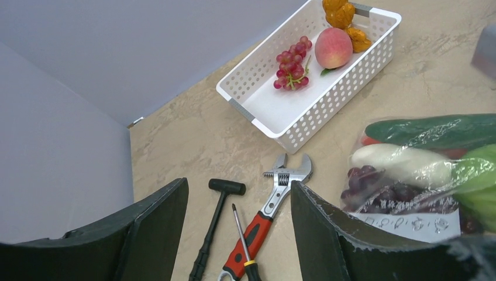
gripper pushed 20 centimetres where it points... still short of the black hammer at column 213, row 226?
[a] No [b] Yes
a
gripper pushed 3.9 centimetres where it points... still short of the bag at column 421, row 175?
[a] No [b] Yes
b
gripper pushed 6 centimetres where it points... still short of the dark green cucumber at column 444, row 130?
[a] Yes [b] No
a
gripper pushed 5 centimetres where it points... still short of the screwdriver at column 243, row 240?
[a] No [b] Yes
b
gripper pushed 9 centimetres where it points... still short of the wrench at column 274, row 199?
[a] Yes [b] No
a
